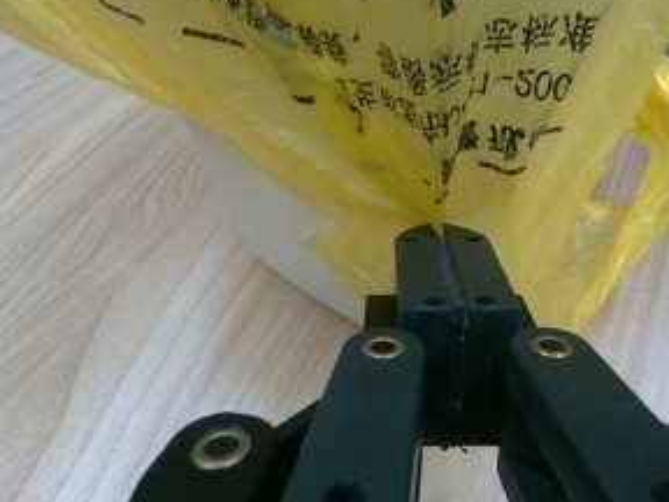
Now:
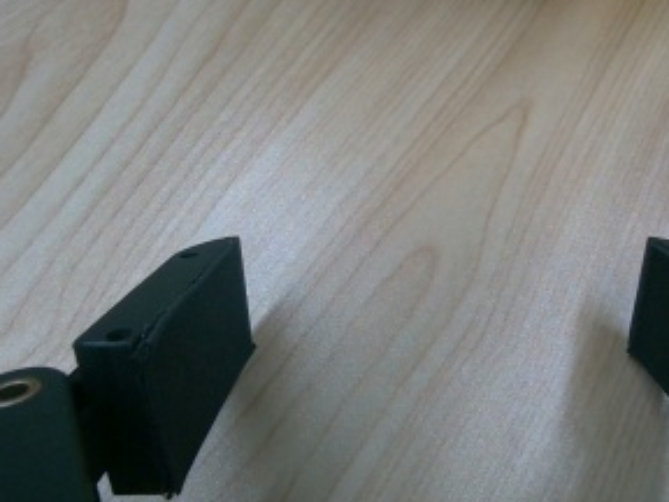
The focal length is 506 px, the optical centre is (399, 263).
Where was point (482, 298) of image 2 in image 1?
out of view
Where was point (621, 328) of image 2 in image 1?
out of view
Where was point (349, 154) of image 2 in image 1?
out of view
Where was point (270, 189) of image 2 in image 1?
out of view
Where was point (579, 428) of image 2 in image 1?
out of view
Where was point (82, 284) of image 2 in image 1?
out of view
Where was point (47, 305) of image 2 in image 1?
out of view
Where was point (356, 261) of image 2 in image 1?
out of view
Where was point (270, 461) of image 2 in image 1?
out of view
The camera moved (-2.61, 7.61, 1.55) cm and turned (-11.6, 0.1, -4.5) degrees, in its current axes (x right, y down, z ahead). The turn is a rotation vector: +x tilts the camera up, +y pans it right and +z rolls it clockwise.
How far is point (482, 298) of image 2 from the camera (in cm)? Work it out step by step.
In image 1: out of view, so can't triangulate
Estimated depth ≈ 10.6 cm
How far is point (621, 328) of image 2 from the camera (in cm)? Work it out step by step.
In image 1: out of view, so can't triangulate
Estimated depth ≈ 10.3 cm
